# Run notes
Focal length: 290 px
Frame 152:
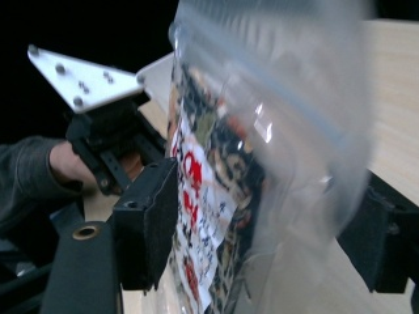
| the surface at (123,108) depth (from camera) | 270 millimetres |
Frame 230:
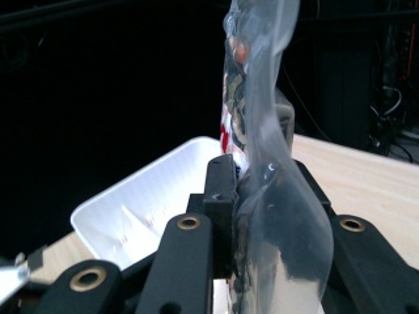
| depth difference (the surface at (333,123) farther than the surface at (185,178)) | 945 millimetres |
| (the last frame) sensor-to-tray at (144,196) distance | 455 millimetres |
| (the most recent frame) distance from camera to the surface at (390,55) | 1445 millimetres |
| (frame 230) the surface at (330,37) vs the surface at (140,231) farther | the surface at (330,37) |
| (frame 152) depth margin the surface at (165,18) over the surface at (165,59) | 546 millimetres |
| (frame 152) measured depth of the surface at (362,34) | 485 millimetres |
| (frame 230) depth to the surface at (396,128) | 1513 millimetres |
